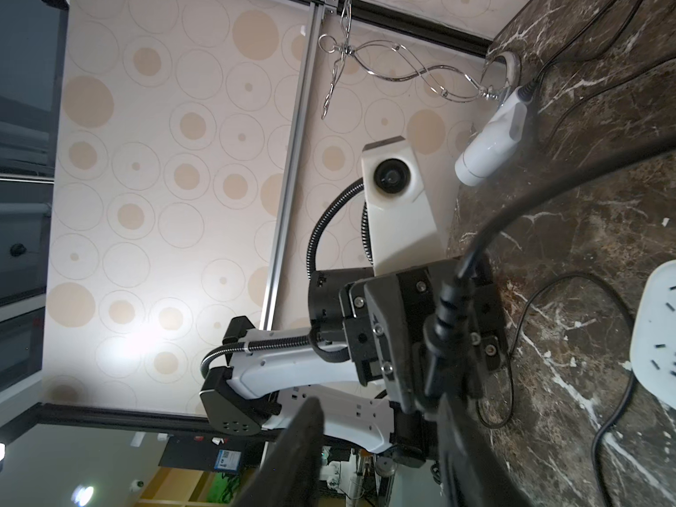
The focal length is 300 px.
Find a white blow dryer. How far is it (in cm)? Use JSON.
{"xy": [490, 149], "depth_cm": 49.4}
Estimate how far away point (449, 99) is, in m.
0.781
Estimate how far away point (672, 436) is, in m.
0.229
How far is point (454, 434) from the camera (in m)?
0.075
